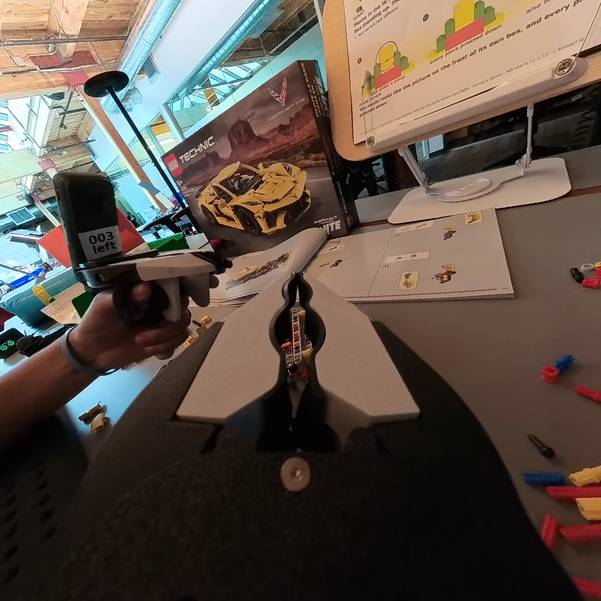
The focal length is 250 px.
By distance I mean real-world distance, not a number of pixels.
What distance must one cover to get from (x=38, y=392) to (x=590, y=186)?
0.672 metres

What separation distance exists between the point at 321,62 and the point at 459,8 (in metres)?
4.085

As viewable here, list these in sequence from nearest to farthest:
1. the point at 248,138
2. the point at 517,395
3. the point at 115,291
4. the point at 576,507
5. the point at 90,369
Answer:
the point at 576,507, the point at 517,395, the point at 115,291, the point at 90,369, the point at 248,138

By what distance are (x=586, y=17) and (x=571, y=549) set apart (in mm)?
400

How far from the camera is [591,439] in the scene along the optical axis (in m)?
0.129

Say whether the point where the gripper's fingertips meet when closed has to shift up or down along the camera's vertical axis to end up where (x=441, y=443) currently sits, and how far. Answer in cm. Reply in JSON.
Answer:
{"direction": "down", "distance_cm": 4.8}

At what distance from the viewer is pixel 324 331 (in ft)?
0.301

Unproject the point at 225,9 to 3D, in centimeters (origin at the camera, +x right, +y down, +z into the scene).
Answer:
(-99.8, -388.4, 336.9)

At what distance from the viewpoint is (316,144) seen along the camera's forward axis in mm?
399

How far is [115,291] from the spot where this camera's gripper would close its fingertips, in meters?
0.173

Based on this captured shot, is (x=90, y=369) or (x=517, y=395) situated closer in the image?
(x=517, y=395)

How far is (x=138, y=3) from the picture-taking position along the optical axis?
387.0cm

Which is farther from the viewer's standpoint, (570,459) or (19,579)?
(19,579)

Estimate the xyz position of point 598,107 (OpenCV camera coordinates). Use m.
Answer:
(1.312, -0.850, 1.111)

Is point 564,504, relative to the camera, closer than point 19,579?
Yes

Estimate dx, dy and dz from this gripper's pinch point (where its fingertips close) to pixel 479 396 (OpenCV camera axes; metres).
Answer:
(0.119, 0.078, 0.014)

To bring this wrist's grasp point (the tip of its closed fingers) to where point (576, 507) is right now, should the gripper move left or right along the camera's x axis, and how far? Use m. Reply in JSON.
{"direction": "right", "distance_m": 0.125}

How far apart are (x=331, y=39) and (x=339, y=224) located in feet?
0.862

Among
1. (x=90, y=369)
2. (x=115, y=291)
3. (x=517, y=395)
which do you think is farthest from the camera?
(x=90, y=369)

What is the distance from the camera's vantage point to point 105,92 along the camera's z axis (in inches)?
92.64

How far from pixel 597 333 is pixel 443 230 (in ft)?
0.708

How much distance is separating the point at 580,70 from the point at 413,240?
203mm

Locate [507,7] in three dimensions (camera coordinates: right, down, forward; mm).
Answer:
(208, -294, 253)

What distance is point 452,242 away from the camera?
31.7 centimetres

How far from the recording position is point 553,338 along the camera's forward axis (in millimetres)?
177

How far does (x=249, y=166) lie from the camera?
475mm

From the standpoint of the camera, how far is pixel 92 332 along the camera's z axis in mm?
253
